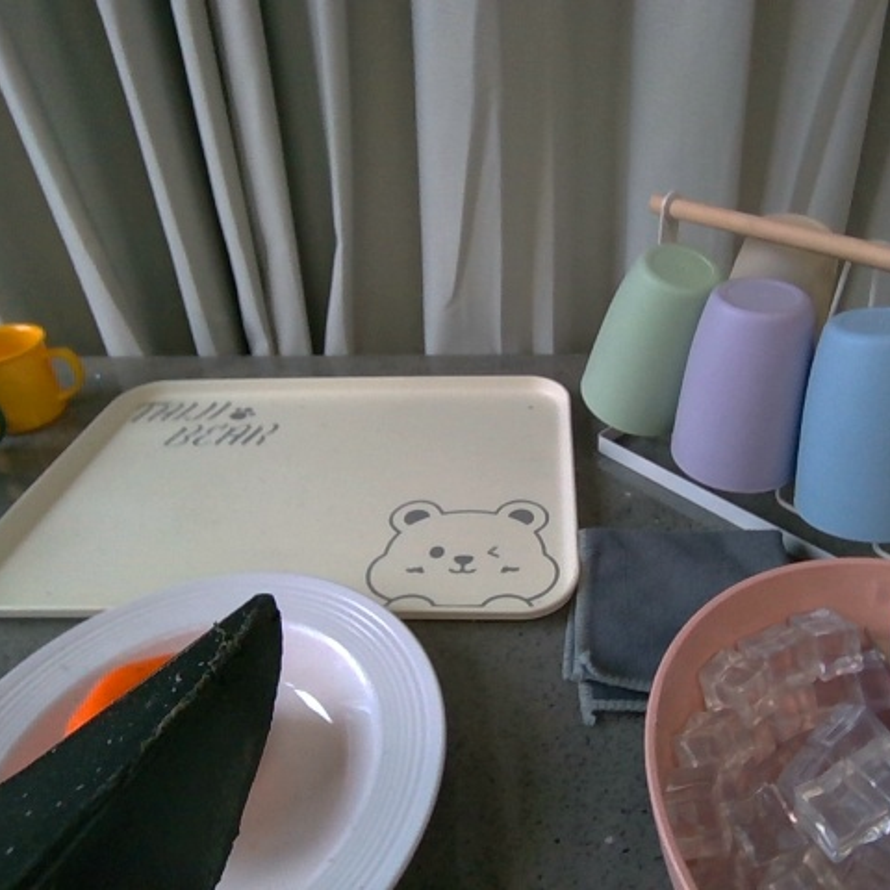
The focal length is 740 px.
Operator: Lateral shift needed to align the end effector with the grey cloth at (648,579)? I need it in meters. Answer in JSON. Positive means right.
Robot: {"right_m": 0.060}
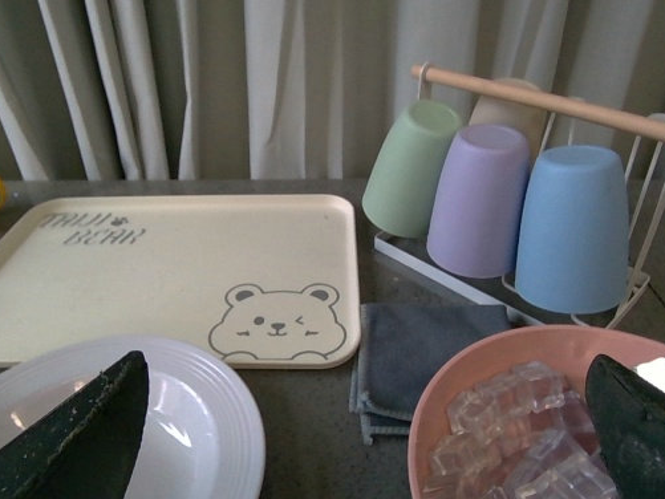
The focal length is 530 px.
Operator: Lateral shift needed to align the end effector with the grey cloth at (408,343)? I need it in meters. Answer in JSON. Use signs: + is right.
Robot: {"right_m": 0.058}
